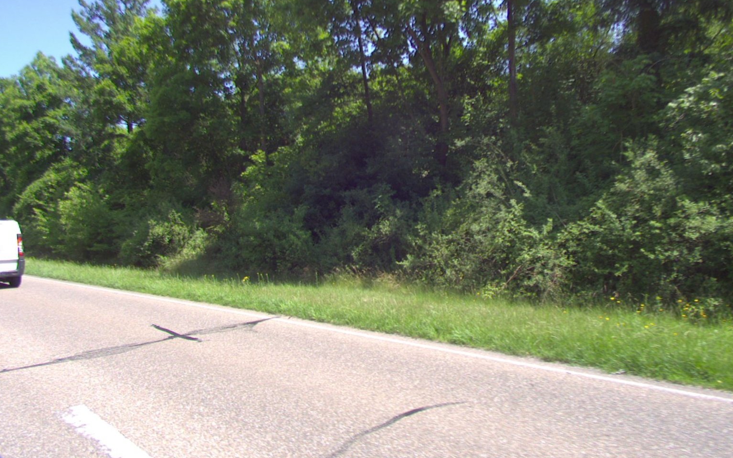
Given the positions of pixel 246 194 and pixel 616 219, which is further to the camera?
pixel 246 194

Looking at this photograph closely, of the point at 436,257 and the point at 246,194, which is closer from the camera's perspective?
the point at 436,257

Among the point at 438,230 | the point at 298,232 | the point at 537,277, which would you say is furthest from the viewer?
the point at 298,232

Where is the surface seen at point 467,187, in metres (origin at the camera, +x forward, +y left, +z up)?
(12.90, -2.74, 1.09)

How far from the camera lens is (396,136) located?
17369 mm

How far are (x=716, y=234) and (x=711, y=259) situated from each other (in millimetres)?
508

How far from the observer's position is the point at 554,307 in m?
8.84

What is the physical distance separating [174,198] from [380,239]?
16.5 m

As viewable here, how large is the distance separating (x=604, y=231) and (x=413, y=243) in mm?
4483

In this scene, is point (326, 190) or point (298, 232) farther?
point (326, 190)

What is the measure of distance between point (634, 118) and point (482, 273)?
511 cm

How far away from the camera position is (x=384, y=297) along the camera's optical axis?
977cm

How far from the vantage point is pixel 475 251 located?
11649 millimetres

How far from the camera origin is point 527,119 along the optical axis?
13.3 m

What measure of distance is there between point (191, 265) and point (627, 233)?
15847 millimetres

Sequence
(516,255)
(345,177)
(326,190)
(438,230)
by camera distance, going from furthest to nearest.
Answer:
(345,177)
(326,190)
(438,230)
(516,255)

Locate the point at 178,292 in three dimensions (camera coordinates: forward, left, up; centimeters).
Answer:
(1097, 433, -142)

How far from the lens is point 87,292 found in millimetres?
12422

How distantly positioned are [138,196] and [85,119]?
11007 millimetres

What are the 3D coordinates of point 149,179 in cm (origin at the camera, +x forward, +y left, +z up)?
(2911, 1328, 293)

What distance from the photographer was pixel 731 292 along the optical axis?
7817mm

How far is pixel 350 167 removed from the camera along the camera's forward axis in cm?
1604

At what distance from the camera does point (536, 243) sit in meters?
9.78
